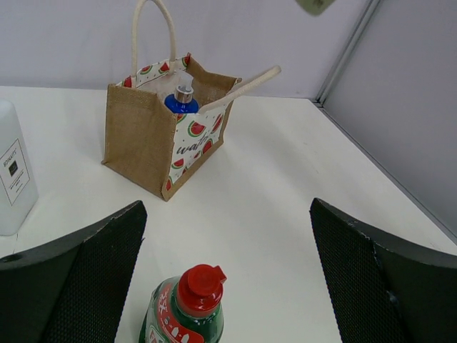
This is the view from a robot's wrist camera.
Operator: Planning a pinch grasp on the red cap: how wide is it? Report lengths in metres. Just the number.
Robot: 0.029
Operator: Taking depth into account, what's the distance between the green bottle at x=184, y=310 and the canvas bag at x=156, y=146? Report lengths in metres. Just the number.
Robot: 0.288
Operator: Which is at a greater distance from the camera, the translucent white bottle at x=18, y=187 or the green bottle at x=184, y=310?
Robot: translucent white bottle
Operator: I'd like to know which is nearer the camera: the red cap or the canvas bag.
Robot: red cap
